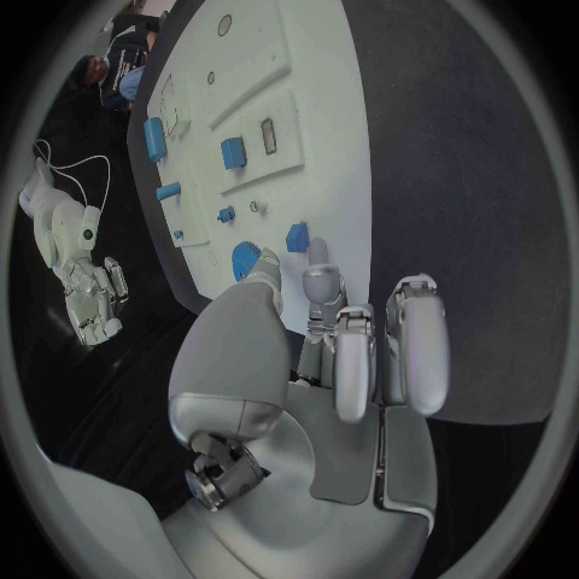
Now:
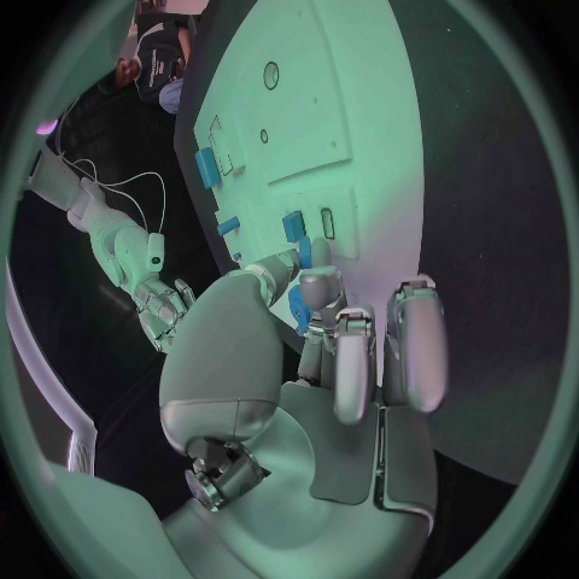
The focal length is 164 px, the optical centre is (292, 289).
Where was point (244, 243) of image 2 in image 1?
[185, 212]
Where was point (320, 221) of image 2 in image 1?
[260, 137]
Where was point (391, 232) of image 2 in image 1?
[334, 122]
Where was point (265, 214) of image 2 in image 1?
[207, 165]
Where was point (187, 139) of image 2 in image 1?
[139, 124]
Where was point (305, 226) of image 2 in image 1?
[246, 151]
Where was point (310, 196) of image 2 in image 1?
[250, 114]
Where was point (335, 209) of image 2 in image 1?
[276, 116]
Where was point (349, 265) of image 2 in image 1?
[294, 182]
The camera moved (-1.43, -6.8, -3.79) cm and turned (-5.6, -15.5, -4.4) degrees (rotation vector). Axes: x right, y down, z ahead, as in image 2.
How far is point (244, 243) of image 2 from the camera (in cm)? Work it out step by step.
Same point in image 1: (185, 212)
Lens distortion: too large to triangulate
Depth ≈ 29.5 cm
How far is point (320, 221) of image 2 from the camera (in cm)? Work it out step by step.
Same point in image 1: (260, 137)
Lens distortion: too large to triangulate
Depth ≈ 14.9 cm
